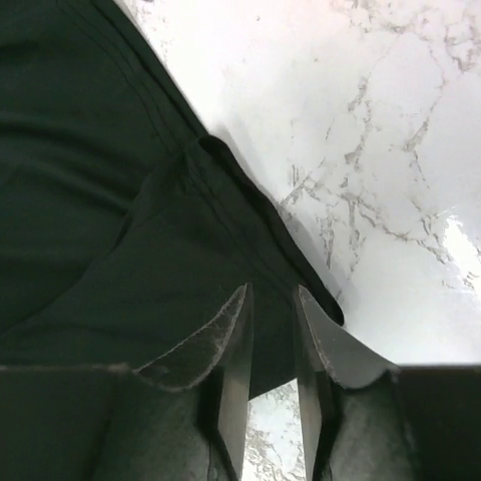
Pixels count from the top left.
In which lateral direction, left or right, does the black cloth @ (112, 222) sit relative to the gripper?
Left.
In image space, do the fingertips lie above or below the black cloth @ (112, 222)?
The fingertips appear below the black cloth @ (112, 222) in the picture.
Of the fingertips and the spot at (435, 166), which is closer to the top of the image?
The spot at (435, 166) is closer to the top edge than the fingertips.
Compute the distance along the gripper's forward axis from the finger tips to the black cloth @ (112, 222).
About 7.7 cm, forward only.
